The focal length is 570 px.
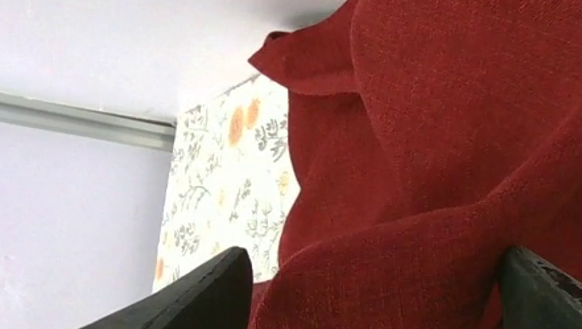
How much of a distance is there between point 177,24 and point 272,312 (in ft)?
0.99

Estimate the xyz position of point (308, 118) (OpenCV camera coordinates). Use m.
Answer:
(0.011, -0.027, 0.345)

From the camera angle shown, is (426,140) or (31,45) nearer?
(426,140)

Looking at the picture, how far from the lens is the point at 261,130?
0.47 m

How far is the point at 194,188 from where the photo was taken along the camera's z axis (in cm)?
62.1

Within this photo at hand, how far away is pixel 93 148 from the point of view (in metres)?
0.76

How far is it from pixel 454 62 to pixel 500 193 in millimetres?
69

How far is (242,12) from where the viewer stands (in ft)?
1.23

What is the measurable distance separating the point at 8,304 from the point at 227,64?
1.421ft

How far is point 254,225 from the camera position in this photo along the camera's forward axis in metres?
0.45

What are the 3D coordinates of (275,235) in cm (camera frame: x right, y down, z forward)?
(-1.0, 5.1, 41.2)

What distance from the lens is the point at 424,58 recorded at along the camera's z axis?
0.21 m

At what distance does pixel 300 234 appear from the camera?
314mm

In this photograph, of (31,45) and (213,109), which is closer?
(31,45)

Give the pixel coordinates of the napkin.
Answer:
(433,209)

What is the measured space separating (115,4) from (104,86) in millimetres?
242

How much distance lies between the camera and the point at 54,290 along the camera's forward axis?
733 millimetres

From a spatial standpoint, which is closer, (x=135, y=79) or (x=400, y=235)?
(x=400, y=235)
